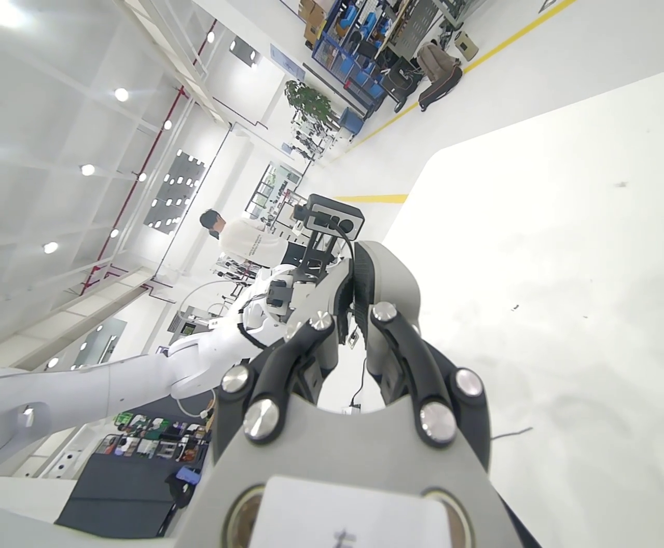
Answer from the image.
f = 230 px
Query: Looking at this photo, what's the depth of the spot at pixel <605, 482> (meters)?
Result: 0.210 meters
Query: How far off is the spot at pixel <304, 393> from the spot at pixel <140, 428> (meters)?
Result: 5.088 meters
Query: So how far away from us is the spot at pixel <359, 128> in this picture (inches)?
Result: 197.1 inches
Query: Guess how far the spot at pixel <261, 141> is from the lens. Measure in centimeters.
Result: 641.6 centimeters
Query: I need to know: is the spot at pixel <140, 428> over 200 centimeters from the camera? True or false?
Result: true
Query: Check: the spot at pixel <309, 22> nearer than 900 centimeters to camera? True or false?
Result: true
